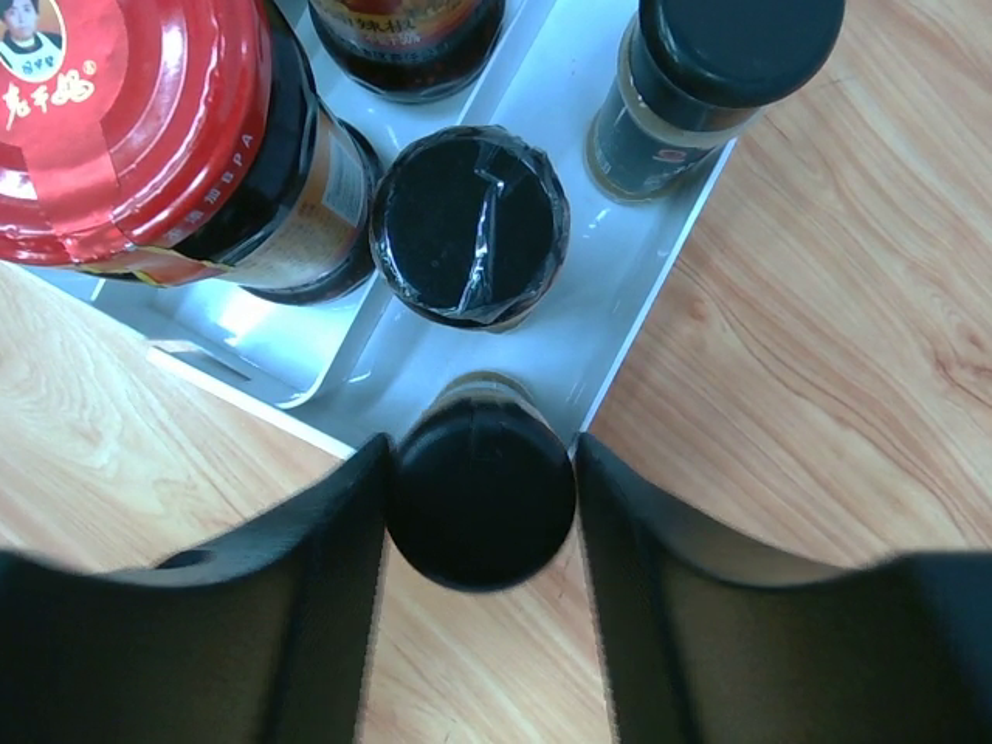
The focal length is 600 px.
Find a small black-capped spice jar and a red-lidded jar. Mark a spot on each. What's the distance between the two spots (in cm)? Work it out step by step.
Small black-capped spice jar: pixel (479, 493), depth ≈ 11.9 cm
Red-lidded jar: pixel (132, 124), depth ≈ 8.9 cm
Gap in the image plane ≈ 8.0 cm
Depth gap = 11.9 - 8.9 = 3.0 cm
Straight-line distance = √(gap in the image plane² + depth gap²) = √(8.0² + 3.0²) = 8.5 cm
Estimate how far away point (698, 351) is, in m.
0.228
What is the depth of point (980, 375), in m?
0.226
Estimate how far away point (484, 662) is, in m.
0.237
